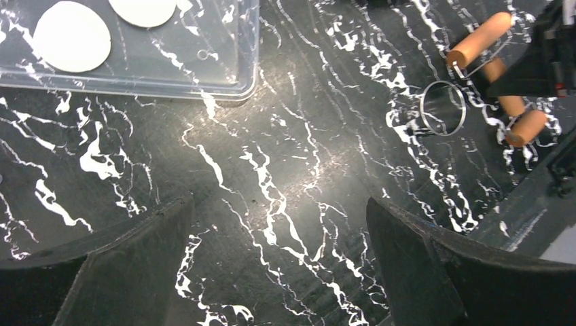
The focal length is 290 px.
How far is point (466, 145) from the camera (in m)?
0.42
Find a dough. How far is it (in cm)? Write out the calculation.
Position in the image: (147, 13)
Edges: (117, 13), (173, 13)
Size in the image = 173 - 117 = 56 px
Actual size ≈ 5.3 cm
Depth = focal length * actual size / size in the image = 290 * 5.3 / 56 = 27.4 cm
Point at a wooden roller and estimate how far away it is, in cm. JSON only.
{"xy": [490, 30], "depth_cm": 39.2}
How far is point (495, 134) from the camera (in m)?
0.44
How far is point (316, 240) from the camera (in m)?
0.35
